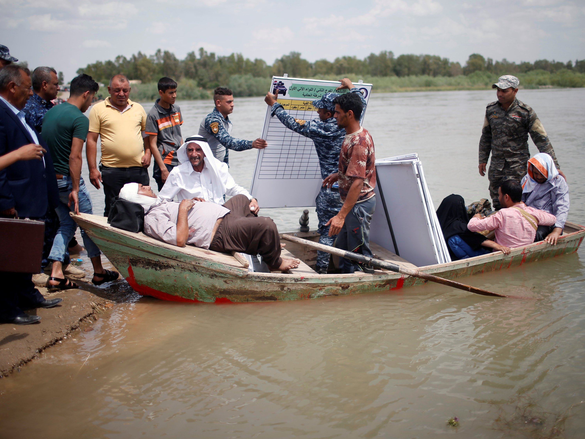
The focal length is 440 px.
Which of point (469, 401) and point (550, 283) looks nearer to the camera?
point (469, 401)

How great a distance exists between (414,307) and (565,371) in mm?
1336

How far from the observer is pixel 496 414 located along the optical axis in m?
2.76

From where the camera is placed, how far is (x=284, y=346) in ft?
11.8

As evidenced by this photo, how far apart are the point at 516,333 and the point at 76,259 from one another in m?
5.00

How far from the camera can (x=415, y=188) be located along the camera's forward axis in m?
4.21

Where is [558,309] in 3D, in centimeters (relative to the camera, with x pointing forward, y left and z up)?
(415, -252, -85)

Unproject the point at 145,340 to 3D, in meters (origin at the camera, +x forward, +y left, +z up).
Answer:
(3.66, 1.21, -1.00)

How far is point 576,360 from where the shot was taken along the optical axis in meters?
3.32

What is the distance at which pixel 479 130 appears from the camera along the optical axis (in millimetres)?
18320

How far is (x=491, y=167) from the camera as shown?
5.63 metres

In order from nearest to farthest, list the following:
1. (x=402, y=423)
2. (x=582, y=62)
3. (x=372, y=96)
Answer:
(x=402, y=423)
(x=372, y=96)
(x=582, y=62)

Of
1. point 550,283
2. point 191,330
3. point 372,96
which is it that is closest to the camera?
point 191,330

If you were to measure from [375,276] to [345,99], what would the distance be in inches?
65.0

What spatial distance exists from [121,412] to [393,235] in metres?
3.13

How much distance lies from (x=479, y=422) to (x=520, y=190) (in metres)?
2.71

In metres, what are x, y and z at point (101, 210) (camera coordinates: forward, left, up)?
(8.28, 3.56, 0.18)

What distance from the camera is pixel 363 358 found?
3.42 metres

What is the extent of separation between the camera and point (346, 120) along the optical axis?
12.4 ft

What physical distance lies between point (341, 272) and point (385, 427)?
202cm

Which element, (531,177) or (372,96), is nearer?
(531,177)

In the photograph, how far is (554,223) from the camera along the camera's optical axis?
4.86m

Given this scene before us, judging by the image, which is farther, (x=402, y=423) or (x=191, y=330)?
(x=191, y=330)
